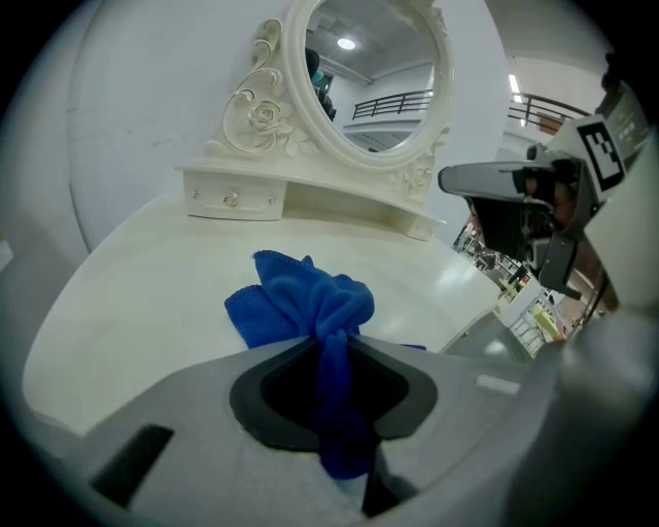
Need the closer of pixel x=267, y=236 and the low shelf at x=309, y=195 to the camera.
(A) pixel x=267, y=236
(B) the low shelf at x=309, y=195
(A) pixel x=267, y=236

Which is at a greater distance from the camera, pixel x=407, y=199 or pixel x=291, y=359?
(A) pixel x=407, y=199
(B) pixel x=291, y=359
(A) pixel x=407, y=199

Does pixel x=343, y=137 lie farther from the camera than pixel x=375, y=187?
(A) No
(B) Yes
(A) No

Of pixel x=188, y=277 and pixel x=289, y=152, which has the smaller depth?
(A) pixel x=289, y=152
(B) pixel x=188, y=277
(B) pixel x=188, y=277

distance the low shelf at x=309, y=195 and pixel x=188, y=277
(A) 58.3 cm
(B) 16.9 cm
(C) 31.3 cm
(C) 31.3 cm

